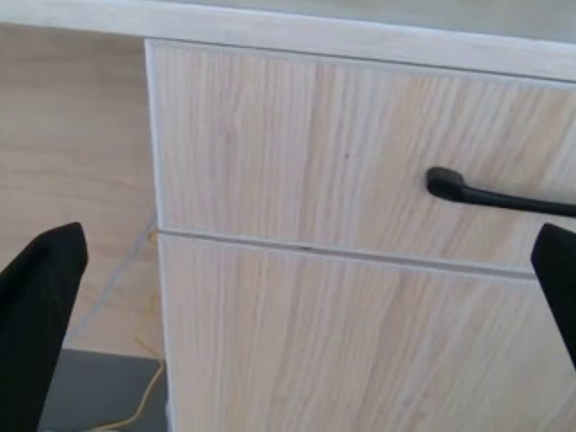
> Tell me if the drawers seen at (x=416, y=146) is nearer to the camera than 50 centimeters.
yes
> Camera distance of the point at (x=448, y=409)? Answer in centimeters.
It's 48 centimeters away.
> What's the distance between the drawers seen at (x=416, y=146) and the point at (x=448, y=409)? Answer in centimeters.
About 26 centimeters apart.
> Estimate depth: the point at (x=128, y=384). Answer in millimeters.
The camera is 1222 millimeters from the point at (x=128, y=384).
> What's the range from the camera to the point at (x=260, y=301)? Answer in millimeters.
Its depth is about 417 millimeters.
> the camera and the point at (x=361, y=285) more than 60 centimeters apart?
no
